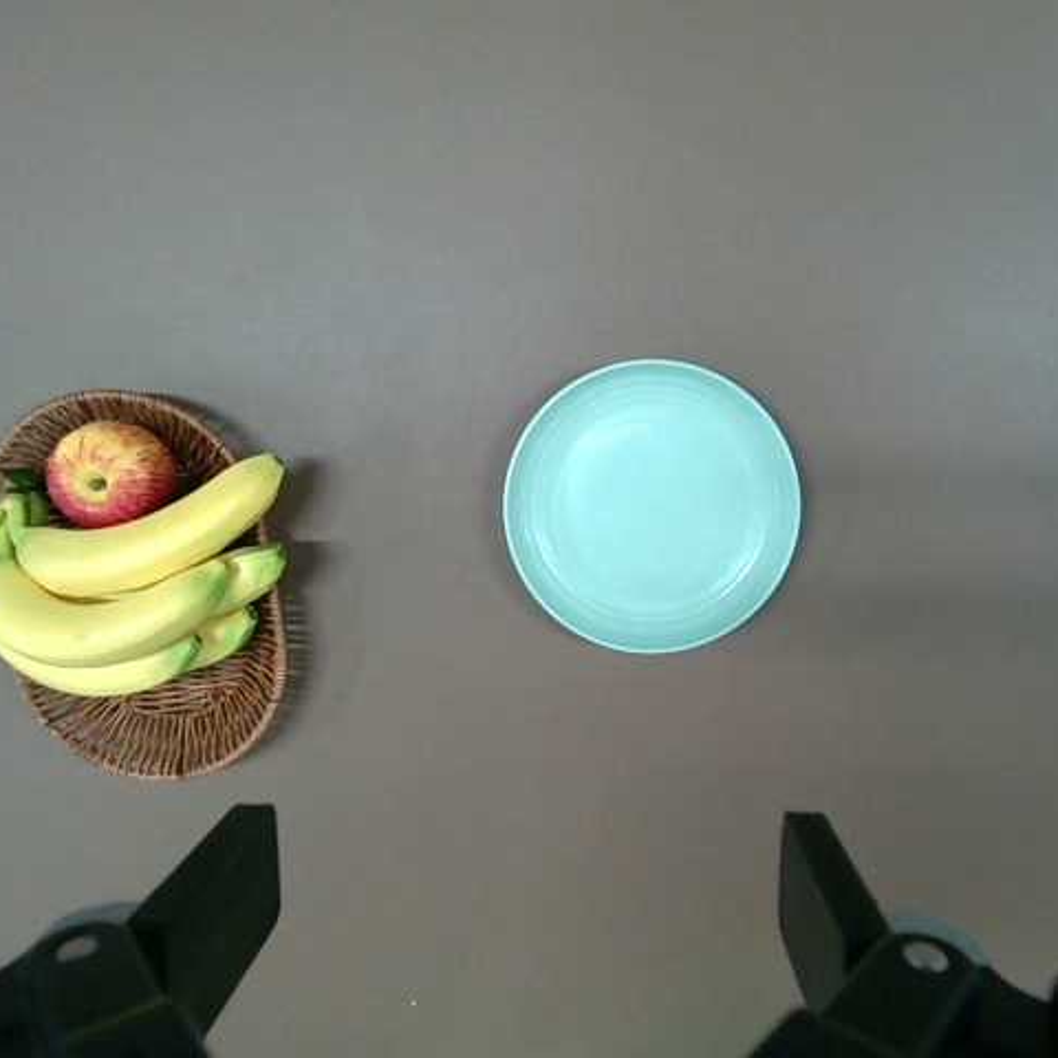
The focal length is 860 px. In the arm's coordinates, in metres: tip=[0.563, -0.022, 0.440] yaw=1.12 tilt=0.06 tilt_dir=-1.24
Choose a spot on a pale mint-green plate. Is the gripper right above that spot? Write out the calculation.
Pale mint-green plate: pixel (653, 501)
Where the gripper would land: (597, 544)
Error right in the image ≈ 0.039 m
Error up in the image ≈ 0.030 m
Image right, in the arm's axes = (cos(yaw), sin(yaw)) = (cos(1.12), sin(1.12)) = (0.436, 0.900)
Image up, in the arm's axes = (-sin(yaw), cos(yaw)) = (-0.900, 0.436)
Move = error right × image right + error up × image up = 0.039 × (0.436, 0.900) + 0.030 × (-0.900, 0.436) = (-0.010, 0.048) m
Goal = tip + move = (0.563, -0.022) + (-0.010, 0.048) = (0.553, 0.026) m
Distance to move = √((-0.010)² + 0.048²) = 0.049 m
Lined up (within 0.02 m)? 0.049 ≥ 0.02, so no
